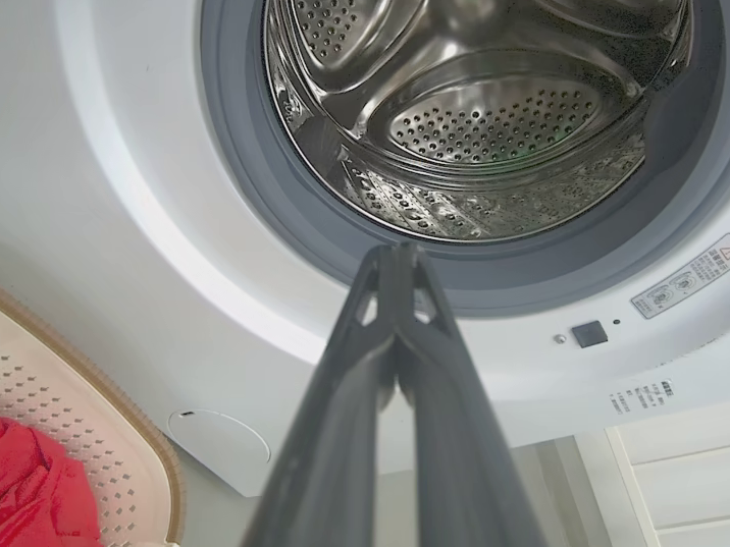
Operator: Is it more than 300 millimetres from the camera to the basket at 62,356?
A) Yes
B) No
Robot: A) Yes
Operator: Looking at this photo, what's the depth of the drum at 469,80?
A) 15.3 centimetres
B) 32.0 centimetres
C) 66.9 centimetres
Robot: C) 66.9 centimetres
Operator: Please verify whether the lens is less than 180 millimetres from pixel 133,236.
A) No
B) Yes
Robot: A) No
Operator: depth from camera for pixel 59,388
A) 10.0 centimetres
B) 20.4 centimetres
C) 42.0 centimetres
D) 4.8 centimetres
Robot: C) 42.0 centimetres
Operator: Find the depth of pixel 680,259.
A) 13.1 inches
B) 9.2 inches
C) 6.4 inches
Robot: A) 13.1 inches
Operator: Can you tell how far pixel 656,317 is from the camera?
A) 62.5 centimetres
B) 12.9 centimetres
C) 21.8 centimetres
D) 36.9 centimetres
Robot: D) 36.9 centimetres
